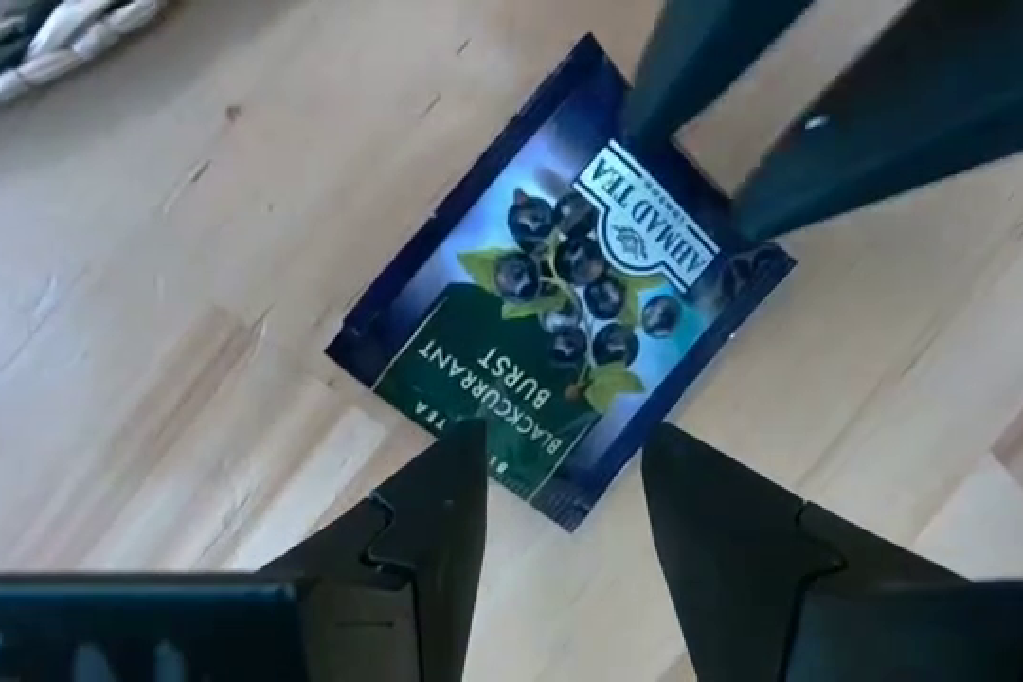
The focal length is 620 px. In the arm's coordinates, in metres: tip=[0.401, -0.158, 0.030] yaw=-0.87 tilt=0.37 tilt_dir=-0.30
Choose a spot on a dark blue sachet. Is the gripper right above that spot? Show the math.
Dark blue sachet: pixel (556, 351)
Spot straight below the gripper: (543, 426)
Gap right in the picture ≈ 0.002 m
Gap up in the picture ≈ 0.016 m
Picture right, in the arm's axes = (cos(yaw), sin(yaw)) = (cos(-0.87), sin(-0.87)) = (0.645, -0.764)
Picture up, in the arm's axes = (-sin(yaw), cos(yaw)) = (0.764, 0.645)
Move = gap right × picture right + gap up × picture up = 0.002 × (0.645, -0.764) + 0.016 × (0.764, 0.645) = (0.014, 0.009) m
Target = tip + move = (0.401, -0.158) + (0.014, 0.009) = (0.415, -0.149) m
Length of the move = √(0.014² + 0.009²) = 0.017 m
Lined up (within 0.02 m)? 0.017 < 0.02, so yes
